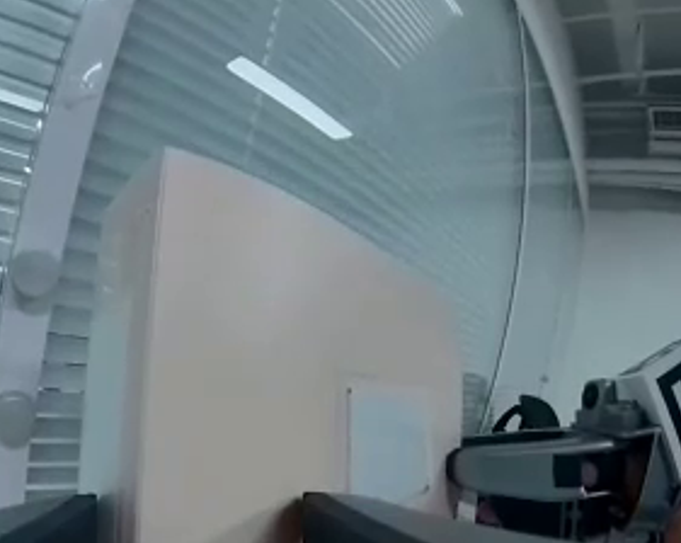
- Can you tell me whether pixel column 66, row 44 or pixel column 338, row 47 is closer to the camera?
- Pixel column 66, row 44.
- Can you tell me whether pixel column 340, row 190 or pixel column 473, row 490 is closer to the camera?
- Pixel column 473, row 490.
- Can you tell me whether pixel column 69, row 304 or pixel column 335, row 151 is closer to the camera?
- Pixel column 69, row 304.
